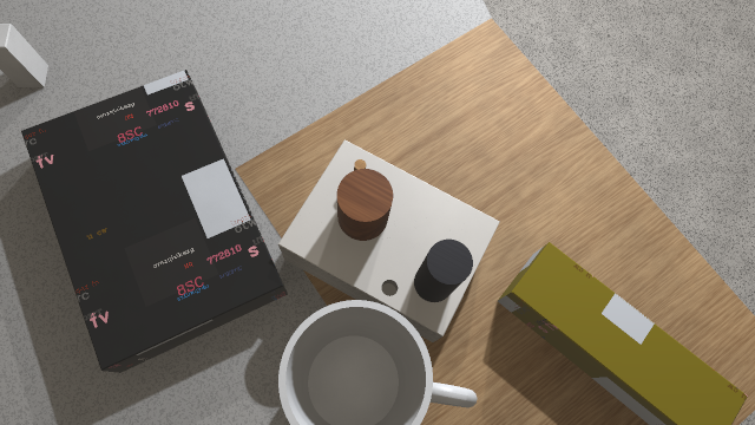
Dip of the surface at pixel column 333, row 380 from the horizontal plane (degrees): 0
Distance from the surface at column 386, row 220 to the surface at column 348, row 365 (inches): 4.2
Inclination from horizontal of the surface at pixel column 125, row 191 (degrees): 0
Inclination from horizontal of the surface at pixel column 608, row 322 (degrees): 0
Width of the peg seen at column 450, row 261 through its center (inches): 1.0
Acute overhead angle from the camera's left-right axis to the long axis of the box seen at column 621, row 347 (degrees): 40
